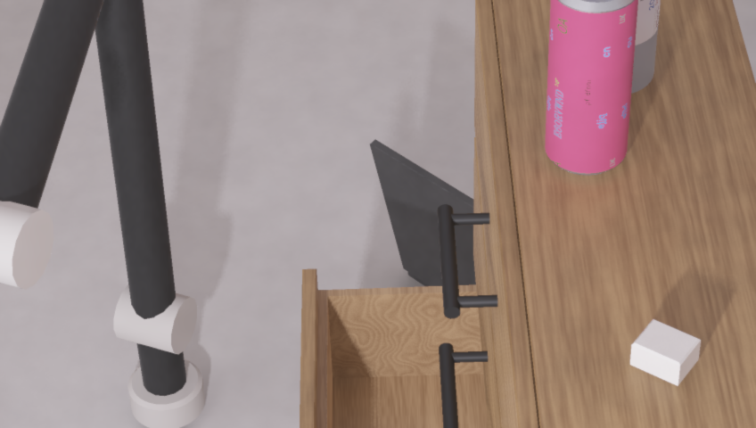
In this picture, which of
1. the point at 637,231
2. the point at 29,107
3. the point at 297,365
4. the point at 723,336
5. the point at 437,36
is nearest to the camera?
the point at 723,336

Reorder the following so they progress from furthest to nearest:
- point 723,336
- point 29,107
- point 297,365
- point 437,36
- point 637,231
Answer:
1. point 437,36
2. point 297,365
3. point 29,107
4. point 637,231
5. point 723,336

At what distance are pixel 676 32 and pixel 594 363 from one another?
1.094 ft

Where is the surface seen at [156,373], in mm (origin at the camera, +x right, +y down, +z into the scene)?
(-206, 148, 1755)

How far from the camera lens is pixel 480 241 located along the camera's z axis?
1.433 metres

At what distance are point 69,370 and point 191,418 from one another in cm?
14.8

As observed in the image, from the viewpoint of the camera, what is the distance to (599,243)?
1.161 metres

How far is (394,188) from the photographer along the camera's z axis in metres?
1.819

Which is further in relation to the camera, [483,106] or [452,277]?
[483,106]

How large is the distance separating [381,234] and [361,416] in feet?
1.383

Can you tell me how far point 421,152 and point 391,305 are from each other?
53.7 centimetres

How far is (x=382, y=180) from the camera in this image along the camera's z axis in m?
1.828

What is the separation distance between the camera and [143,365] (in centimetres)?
175.7

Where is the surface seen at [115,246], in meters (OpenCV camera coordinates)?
(-0.277, 0.034, 1.988)

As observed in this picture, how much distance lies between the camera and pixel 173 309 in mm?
1706

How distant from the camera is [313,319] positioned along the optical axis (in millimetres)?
1515

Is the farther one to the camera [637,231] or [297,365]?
[297,365]

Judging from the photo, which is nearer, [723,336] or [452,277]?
[723,336]

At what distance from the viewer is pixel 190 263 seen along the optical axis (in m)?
1.965

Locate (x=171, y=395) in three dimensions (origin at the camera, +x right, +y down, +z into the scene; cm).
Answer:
(-19.4, 17.1, 177.4)

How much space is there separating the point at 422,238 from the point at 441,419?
29.8 cm

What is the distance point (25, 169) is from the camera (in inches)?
49.92

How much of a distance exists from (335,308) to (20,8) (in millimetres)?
914
